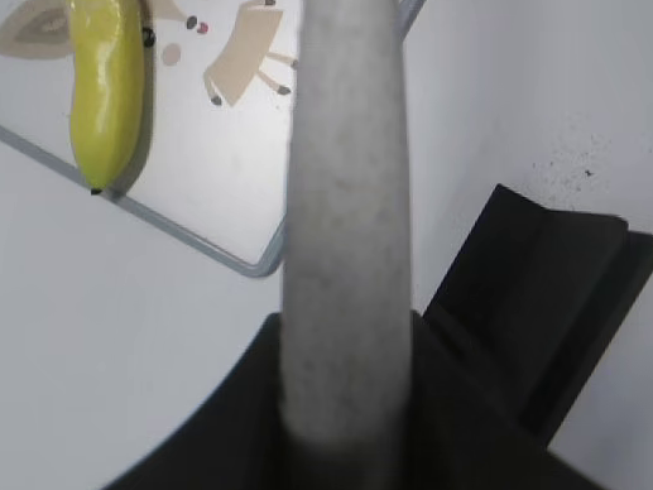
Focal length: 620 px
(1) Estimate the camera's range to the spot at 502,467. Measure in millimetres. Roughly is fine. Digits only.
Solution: 69
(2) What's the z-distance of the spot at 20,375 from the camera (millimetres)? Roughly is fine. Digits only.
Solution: 393
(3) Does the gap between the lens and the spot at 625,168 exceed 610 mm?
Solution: no
